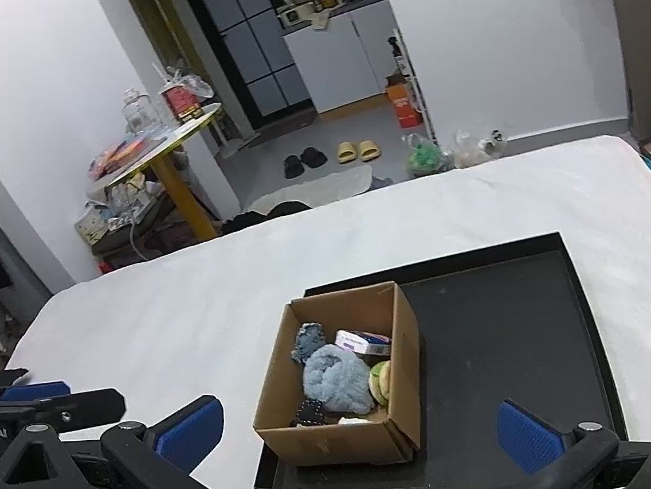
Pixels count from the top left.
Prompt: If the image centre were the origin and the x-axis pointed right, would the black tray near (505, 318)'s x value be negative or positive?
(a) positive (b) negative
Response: a

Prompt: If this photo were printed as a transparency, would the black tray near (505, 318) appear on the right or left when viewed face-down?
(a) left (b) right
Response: a

